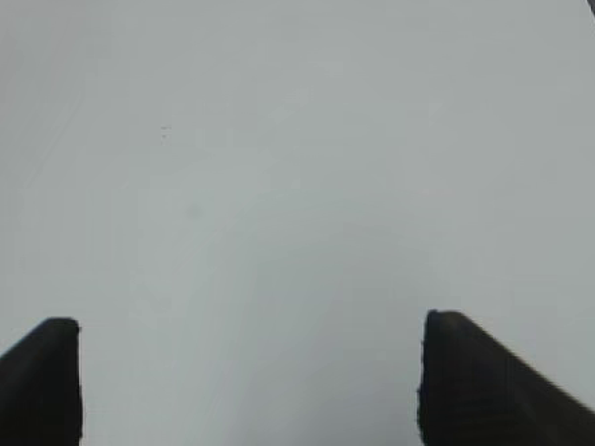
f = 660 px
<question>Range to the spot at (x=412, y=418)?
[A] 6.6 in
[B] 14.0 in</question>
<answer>[B]</answer>
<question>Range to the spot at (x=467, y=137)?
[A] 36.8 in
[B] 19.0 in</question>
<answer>[B]</answer>
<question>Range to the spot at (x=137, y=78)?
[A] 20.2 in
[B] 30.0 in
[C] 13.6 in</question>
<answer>[A]</answer>
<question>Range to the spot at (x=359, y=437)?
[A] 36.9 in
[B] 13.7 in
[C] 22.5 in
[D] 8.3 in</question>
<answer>[B]</answer>
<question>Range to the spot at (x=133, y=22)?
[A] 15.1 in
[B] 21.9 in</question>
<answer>[B]</answer>
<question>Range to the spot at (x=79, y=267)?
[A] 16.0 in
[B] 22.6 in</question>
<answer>[A]</answer>
